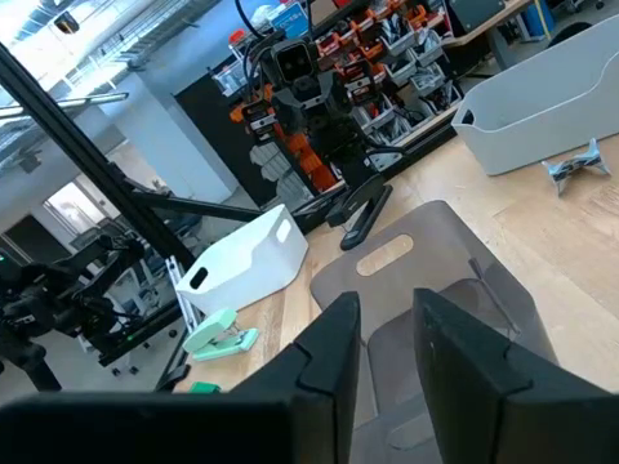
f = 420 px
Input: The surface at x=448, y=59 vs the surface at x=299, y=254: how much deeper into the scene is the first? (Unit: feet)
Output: 5.0 feet.
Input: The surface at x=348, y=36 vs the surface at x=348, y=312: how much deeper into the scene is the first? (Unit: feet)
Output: 6.9 feet.
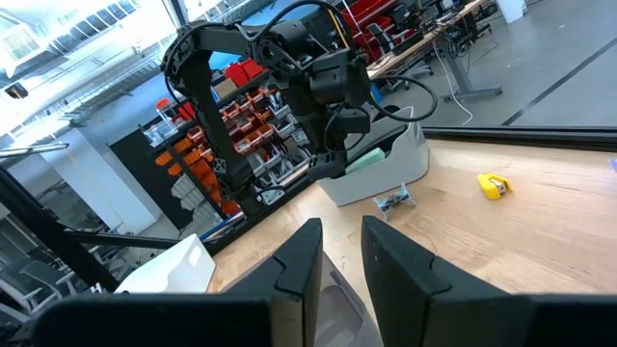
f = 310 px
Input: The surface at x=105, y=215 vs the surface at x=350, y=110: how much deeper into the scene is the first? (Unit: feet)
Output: 12.7 feet.
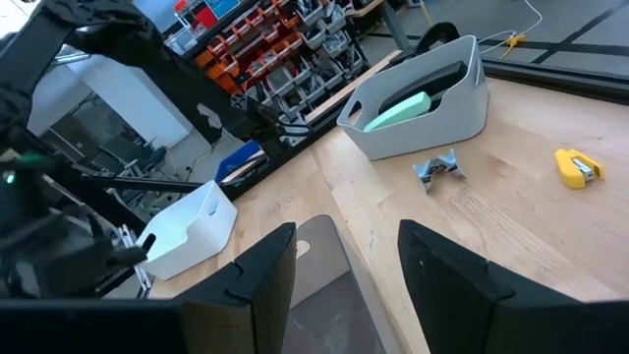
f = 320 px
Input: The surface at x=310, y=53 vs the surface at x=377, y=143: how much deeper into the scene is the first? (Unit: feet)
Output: 5.8 feet.
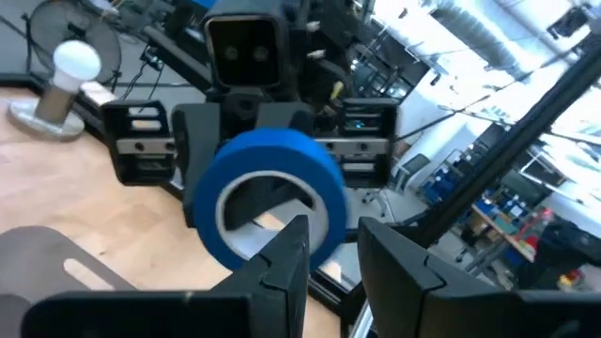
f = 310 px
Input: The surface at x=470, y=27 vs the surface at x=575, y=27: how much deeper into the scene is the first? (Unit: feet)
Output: 2.0 feet.
